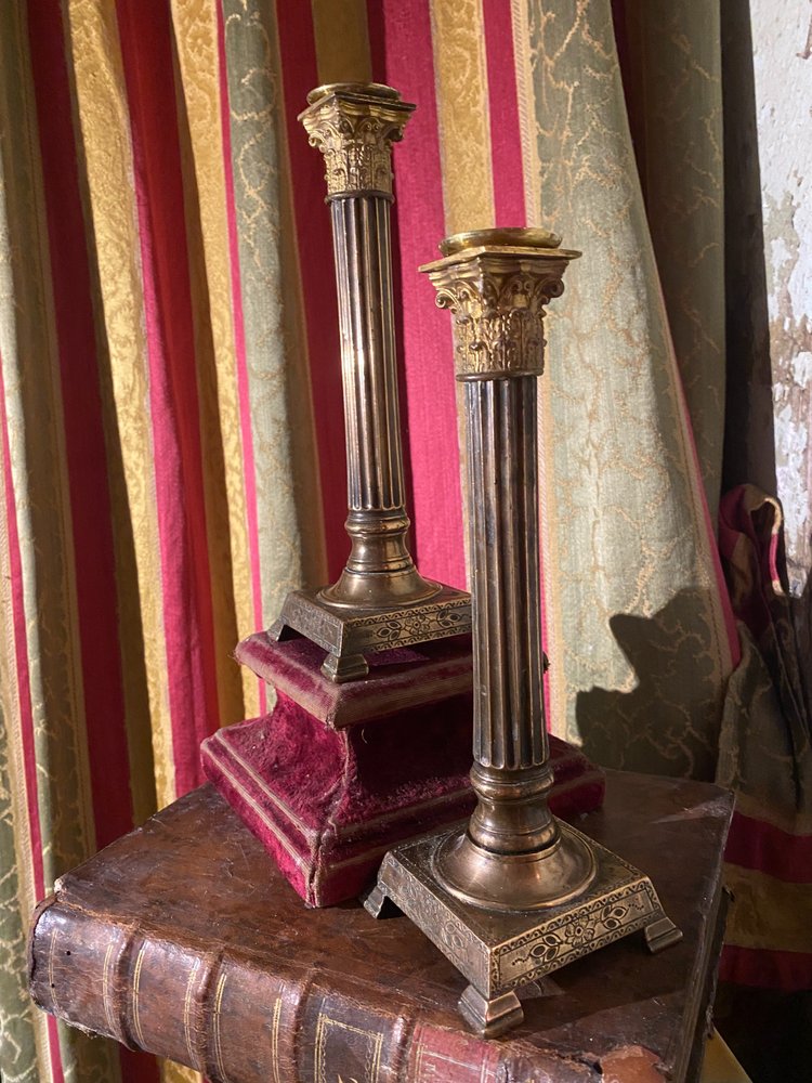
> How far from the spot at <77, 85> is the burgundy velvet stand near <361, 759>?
461mm
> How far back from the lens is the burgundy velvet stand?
604mm
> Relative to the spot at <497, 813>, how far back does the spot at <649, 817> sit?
107mm
